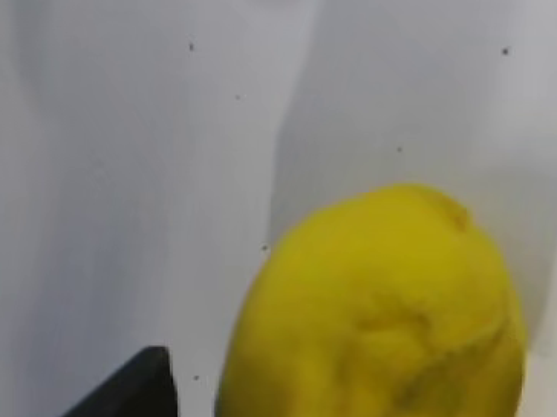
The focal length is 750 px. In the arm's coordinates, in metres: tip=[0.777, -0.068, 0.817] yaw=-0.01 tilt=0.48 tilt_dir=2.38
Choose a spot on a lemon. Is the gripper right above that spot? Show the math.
Lemon: at (369, 388)
Where the gripper would land: (365, 395)
Offset right in the picture: about 0.003 m
Offset up in the picture: about 0.003 m
Picture right, in the arm's axes = (cos(yaw), sin(yaw)) = (cos(-0.01), sin(-0.01)) = (1.000, -0.010)
Picture up, in the arm's axes = (-sin(yaw), cos(yaw)) = (0.010, 1.000)
Move = offset right * picture right + offset up * picture up = 0.003 * (1.000, -0.010) + 0.003 * (0.010, 1.000) = (0.003, 0.003) m
New position = tip + move = (0.777, -0.068) + (0.003, 0.003) = (0.780, -0.065) m
Distance to move = sqrt(0.003^2 + 0.003^2) = 0.004 m
Lined up (within 0.02 m)? 0.004 < 0.02, so yes
